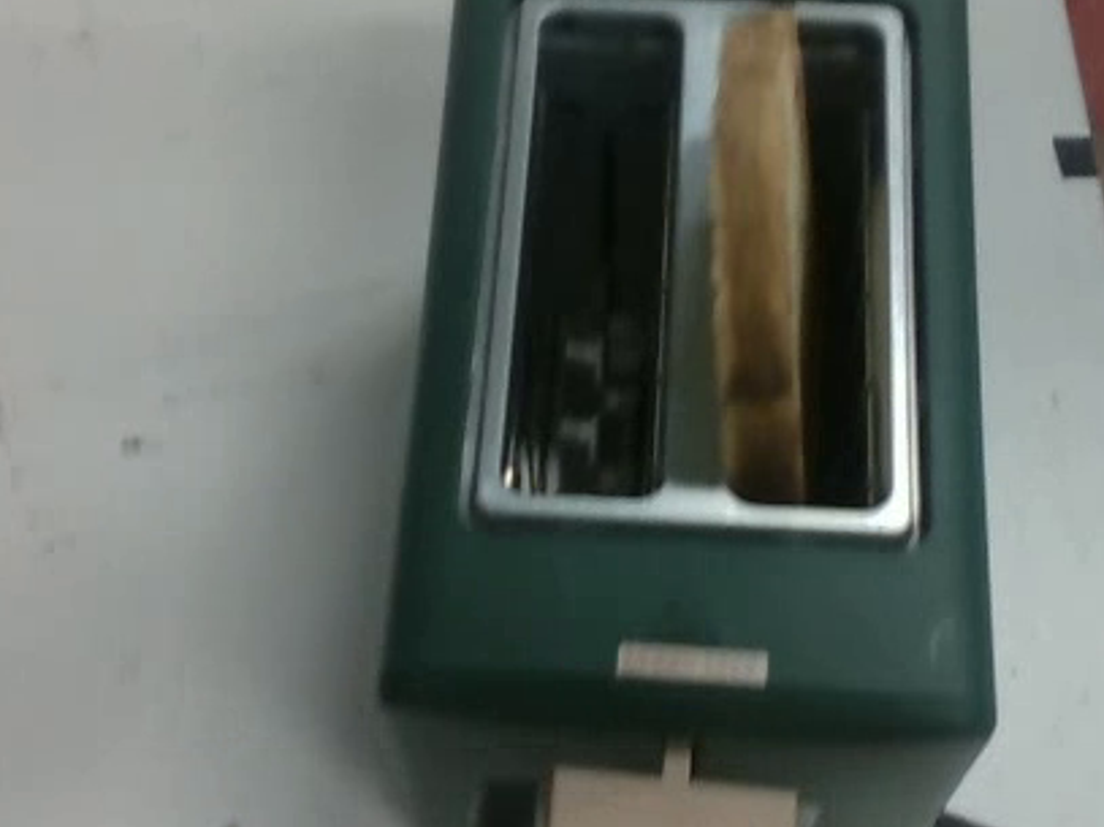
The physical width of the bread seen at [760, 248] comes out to 1.8 centimetres.
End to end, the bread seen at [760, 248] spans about 10.4 centimetres.
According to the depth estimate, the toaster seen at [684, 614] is 33.5 centimetres from the camera.
